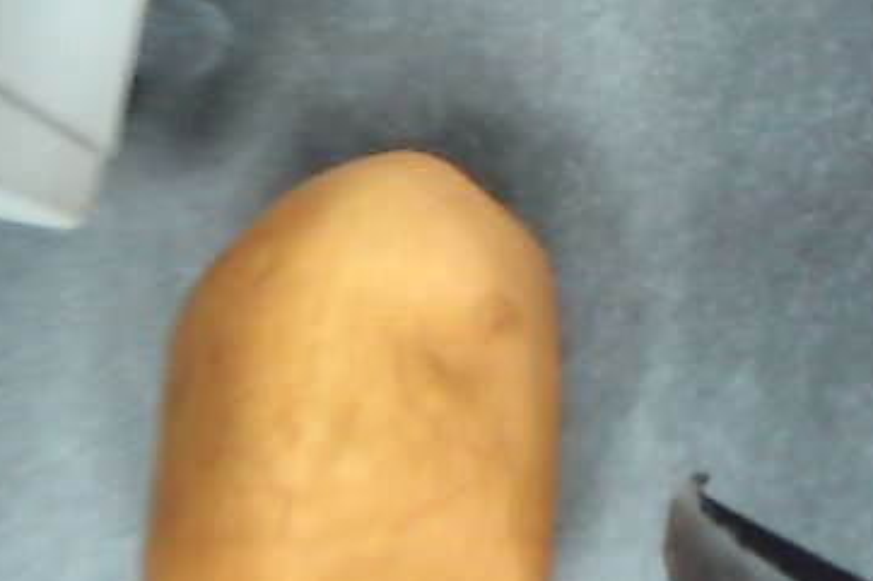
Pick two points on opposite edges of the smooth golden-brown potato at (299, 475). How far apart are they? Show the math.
True size ~ 5.5 cm
Opposite edges: (158, 468), (550, 490)
Size in the image = sqrt((550 - 158)**2 + (490 - 468)**2) = 393 px
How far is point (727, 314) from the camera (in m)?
0.187
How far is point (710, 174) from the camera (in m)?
0.190
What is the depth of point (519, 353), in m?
0.146
